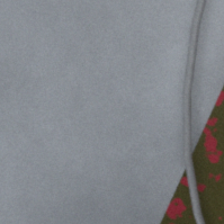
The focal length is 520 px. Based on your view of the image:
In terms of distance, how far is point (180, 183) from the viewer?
0.200 m

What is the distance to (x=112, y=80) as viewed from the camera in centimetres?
19.8

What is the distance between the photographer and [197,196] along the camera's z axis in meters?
0.197

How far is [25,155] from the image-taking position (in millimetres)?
207

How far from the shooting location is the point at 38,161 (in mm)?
207

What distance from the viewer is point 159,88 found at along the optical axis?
0.196 meters

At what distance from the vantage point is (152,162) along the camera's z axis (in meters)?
0.201
